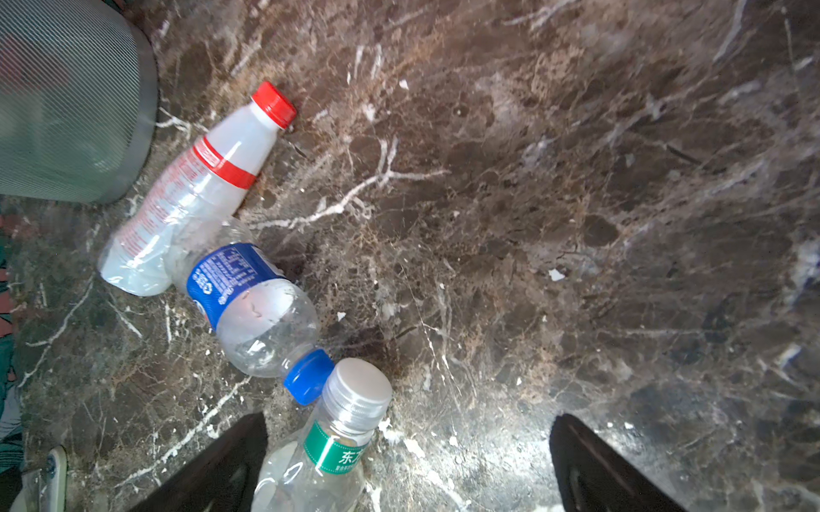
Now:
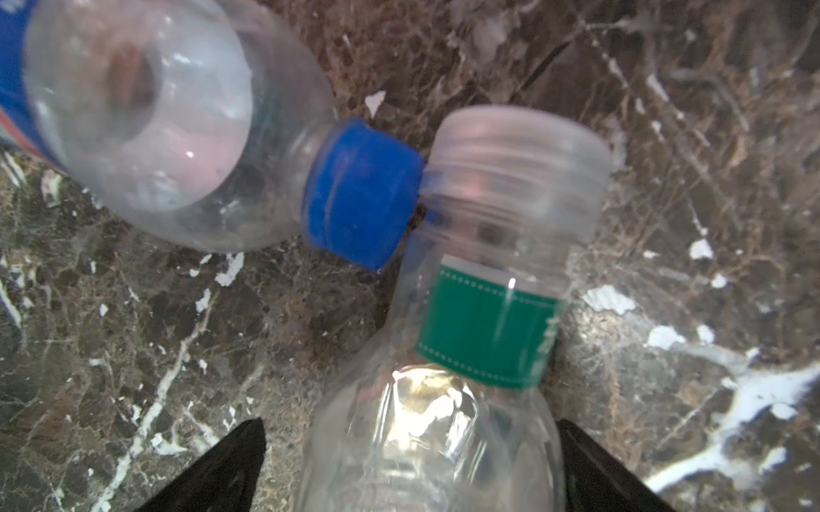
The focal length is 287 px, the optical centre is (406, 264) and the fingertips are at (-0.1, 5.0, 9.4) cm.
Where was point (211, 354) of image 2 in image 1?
[247, 396]
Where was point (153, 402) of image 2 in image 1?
[214, 407]
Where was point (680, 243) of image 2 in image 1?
[445, 434]
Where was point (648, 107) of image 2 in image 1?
[441, 368]
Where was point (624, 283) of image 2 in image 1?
[421, 443]
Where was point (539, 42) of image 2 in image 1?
[405, 322]
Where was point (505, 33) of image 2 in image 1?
[394, 312]
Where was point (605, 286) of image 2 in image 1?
[414, 441]
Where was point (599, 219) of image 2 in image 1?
[415, 409]
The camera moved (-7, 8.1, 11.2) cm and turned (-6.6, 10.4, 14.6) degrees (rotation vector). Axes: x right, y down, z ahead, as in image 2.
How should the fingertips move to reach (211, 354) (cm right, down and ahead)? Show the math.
Match in image 1: (247, 396)
Lens distortion: small, but non-square pixels can throw off triangulation
Depth by eye ≈ 13.1 cm
Right of the camera ≈ -8.9 cm
Down from the camera ≈ 3.8 cm
From the fingertips = (right, down, depth) - fingertips = (-8.9, 3.8, 13.1) - (-0.1, 5.0, 9.4) = (-8.8, -1.2, 3.7) cm
Would closing now pinch that exact spot? no
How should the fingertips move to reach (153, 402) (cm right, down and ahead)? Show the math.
Match in image 1: (214, 407)
Lens distortion: small, but non-square pixels can throw off triangulation
Depth by eye ≈ 14.3 cm
Right of the camera ≈ -12.7 cm
Down from the camera ≈ 6.4 cm
From the fingertips = (right, down, depth) - fingertips = (-12.7, 6.4, 14.3) - (-0.1, 5.0, 9.4) = (-12.6, 1.4, 4.9) cm
Would closing now pinch that exact spot? no
